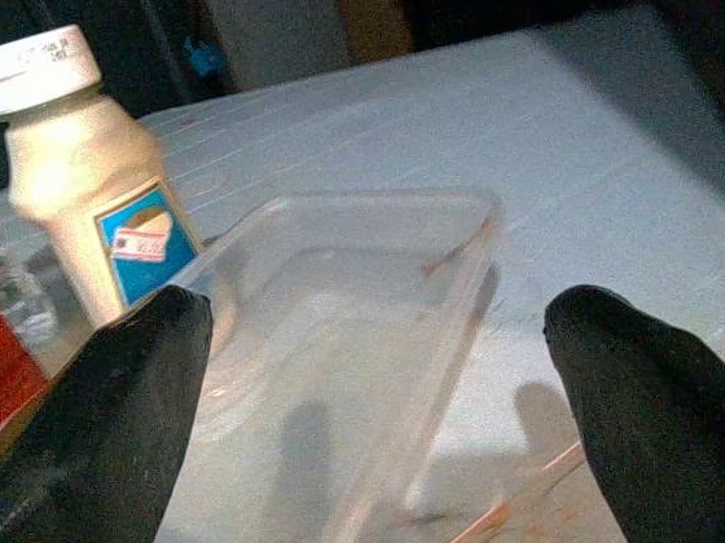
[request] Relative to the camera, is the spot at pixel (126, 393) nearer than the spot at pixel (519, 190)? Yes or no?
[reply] yes
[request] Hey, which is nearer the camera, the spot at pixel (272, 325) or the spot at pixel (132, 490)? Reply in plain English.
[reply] The spot at pixel (132, 490) is in front.
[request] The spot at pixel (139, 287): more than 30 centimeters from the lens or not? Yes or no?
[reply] no
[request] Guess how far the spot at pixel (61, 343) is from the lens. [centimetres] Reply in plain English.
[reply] That's 25.5 centimeters.
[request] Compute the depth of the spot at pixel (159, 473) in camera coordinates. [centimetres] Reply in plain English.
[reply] Maybe 7.6 centimeters.
